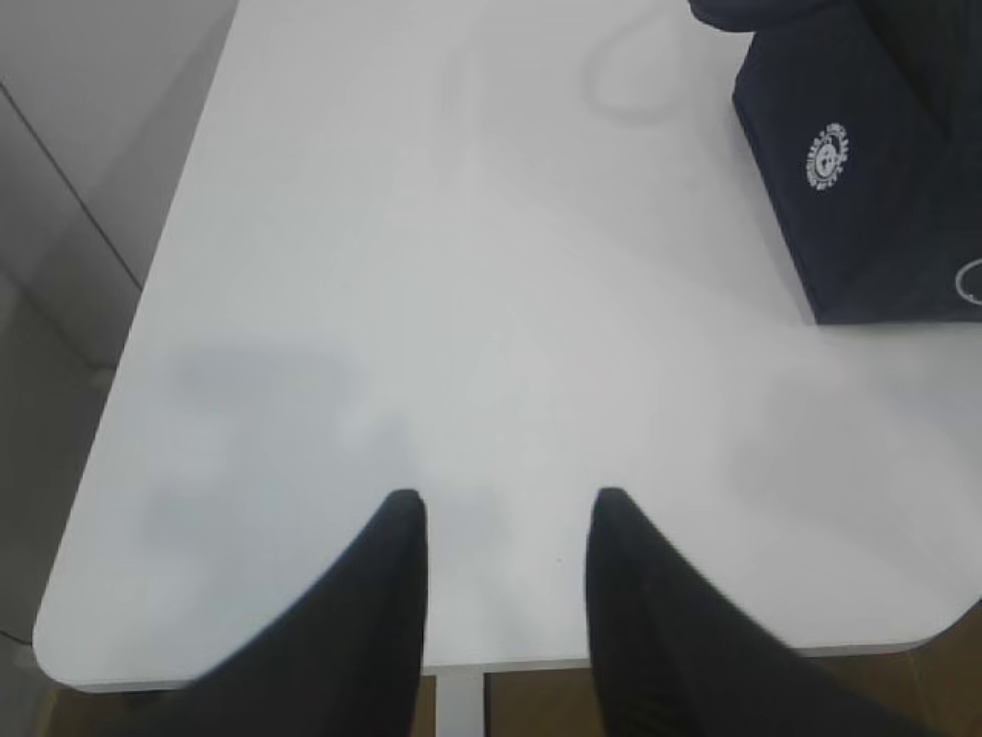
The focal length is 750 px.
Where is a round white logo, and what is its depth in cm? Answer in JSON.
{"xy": [830, 149], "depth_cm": 40.5}
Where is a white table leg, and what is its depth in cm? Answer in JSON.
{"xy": [458, 687], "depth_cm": 34.2}
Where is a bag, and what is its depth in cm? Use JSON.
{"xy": [856, 99], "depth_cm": 37.8}
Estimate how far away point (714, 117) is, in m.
0.537
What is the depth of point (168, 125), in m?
0.977
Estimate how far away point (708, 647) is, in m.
0.076
